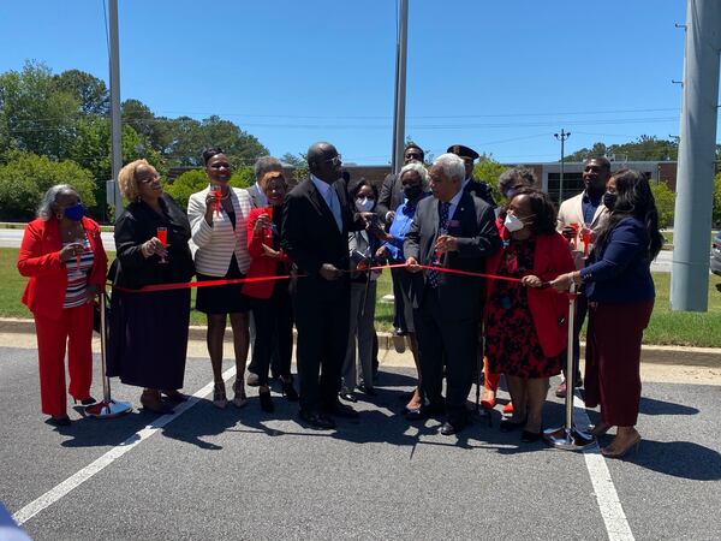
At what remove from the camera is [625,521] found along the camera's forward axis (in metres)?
3.51

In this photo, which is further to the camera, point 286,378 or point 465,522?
point 286,378

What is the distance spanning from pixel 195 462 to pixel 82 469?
0.73m

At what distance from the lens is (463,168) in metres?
4.77

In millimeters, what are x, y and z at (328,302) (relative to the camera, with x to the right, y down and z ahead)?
(-259, 259, 5137)

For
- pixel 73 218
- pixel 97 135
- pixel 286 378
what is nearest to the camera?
pixel 73 218

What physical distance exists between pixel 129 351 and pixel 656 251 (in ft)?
13.4

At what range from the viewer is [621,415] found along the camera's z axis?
439 centimetres

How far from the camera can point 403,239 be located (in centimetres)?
545

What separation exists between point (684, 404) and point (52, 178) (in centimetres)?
5903

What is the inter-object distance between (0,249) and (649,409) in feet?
70.2

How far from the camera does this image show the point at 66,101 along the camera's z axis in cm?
7881

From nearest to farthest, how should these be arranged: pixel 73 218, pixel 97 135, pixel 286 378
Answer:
pixel 73 218 < pixel 286 378 < pixel 97 135

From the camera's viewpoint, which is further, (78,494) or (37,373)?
(37,373)

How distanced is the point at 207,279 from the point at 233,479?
1.90 m

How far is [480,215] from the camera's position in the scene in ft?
15.6

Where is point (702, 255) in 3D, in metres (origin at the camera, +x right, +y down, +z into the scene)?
(4.89, -0.22, 9.05)

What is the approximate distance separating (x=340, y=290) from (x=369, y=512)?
2.01 meters

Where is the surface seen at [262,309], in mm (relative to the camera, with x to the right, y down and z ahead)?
(-846, 337, 5461)

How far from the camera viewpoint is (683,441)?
4.69m

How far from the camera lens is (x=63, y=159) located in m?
74.9

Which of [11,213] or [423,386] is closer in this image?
[423,386]

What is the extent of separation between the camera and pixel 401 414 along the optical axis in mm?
5371
